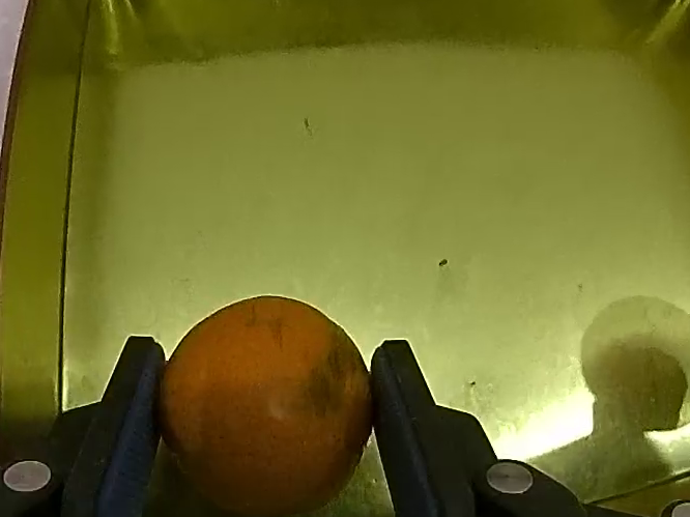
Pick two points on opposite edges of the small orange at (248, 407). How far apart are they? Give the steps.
Physical size ≈ 3.5 cm
Opposite edges: (159, 407), (370, 407)
Size in the image = 370 - 159 = 211 px
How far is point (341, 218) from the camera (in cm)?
16.0
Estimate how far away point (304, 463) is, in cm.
9.2
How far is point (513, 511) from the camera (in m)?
0.067
